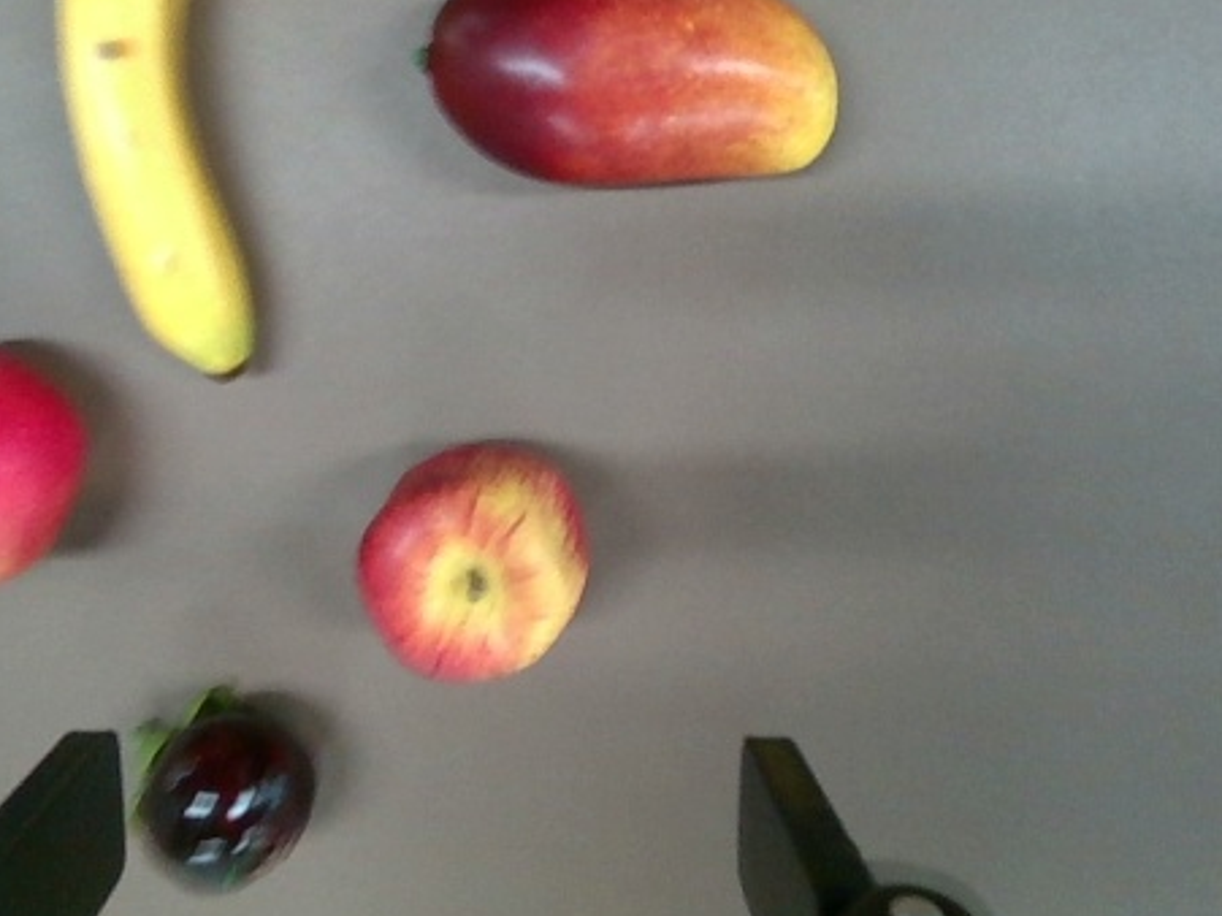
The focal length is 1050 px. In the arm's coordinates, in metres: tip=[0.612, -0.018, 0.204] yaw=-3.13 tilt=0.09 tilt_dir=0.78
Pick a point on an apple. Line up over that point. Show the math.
Apple: at (472, 559)
Where the gripper would land: (493, 529)
Gap right in the image ≈ -0.006 m
Gap up in the image ≈ -0.009 m
Image right, in the arm's axes = (cos(yaw), sin(yaw)) = (cos(-3.13), sin(-3.13)) = (-1.000, -0.012)
Image up, in the arm's axes = (-sin(yaw), cos(yaw)) = (0.012, -1.000)
Move = gap right * image right + gap up * image up = -0.006 * (-1.000, -0.012) + (-0.009) * (0.012, -1.000) = (0.006, 0.009) m
Target = tip + move = (0.612, -0.018) + (0.006, 0.009) = (0.618, -0.009) m
Length of the move = sqrt(0.006^2 + 0.009^2) = 0.011 m
Lined up to begin with (within 0.02 m)? 0.011 < 0.02, so yes
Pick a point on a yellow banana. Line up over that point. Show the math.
Yellow banana: at (150, 60)
Where the gripper would land: (493, 529)
Gap right in the image ≈ -0.103 m
Gap up in the image ≈ 0.141 m
Image right, in the arm's axes = (cos(yaw), sin(yaw)) = (cos(-3.13), sin(-3.13)) = (-1.000, -0.012)
Image up, in the arm's axes = (-sin(yaw), cos(yaw)) = (0.012, -1.000)
Move = gap right * image right + gap up * image up = -0.103 * (-1.000, -0.012) + 0.141 * (0.012, -1.000) = (0.105, -0.140) m
Target = tip + move = (0.612, -0.018) + (0.105, -0.140) = (0.717, -0.158) m
Length of the move = sqrt(0.105^2 + (-0.140)^2) = 0.175 m
Lined up to begin with (within 0.02 m)? 0.175 >= 0.02, so no
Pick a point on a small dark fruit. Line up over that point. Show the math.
Small dark fruit: at (223, 792)
Where the gripper would land: (493, 529)
Gap right in the image ≈ -0.094 m
Gap up in the image ≈ -0.096 m
Image right, in the arm's axes = (cos(yaw), sin(yaw)) = (cos(-3.13), sin(-3.13)) = (-1.000, -0.012)
Image up, in the arm's axes = (-sin(yaw), cos(yaw)) = (0.012, -1.000)
Move = gap right * image right + gap up * image up = -0.094 * (-1.000, -0.012) + (-0.096) * (0.012, -1.000) = (0.093, 0.097) m
Target = tip + move = (0.612, -0.018) + (0.093, 0.097) = (0.705, 0.079) m
Length of the move = sqrt(0.093^2 + 0.097^2) = 0.134 m
Lined up to begin with (within 0.02 m)? 0.134 >= 0.02, so no
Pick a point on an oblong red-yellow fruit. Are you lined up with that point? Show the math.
Oblong red-yellow fruit: at (635, 71)
Where the gripper would land: (493, 529)
Gap right in the image ≈ 0.043 m
Gap up in the image ≈ 0.131 m
Image right, in the arm's axes = (cos(yaw), sin(yaw)) = (cos(-3.13), sin(-3.13)) = (-1.000, -0.012)
Image up, in the arm's axes = (-sin(yaw), cos(yaw)) = (0.012, -1.000)
Move = gap right * image right + gap up * image up = 0.043 * (-1.000, -0.012) + 0.131 * (0.012, -1.000) = (-0.041, -0.132) m
Target = tip + move = (0.612, -0.018) + (-0.041, -0.132) = (0.571, -0.150) m
Length of the move = sqrt((-0.041)^2 + (-0.132)^2) = 0.138 m
Lined up (within 0.02 m)? 0.138 >= 0.02, so no
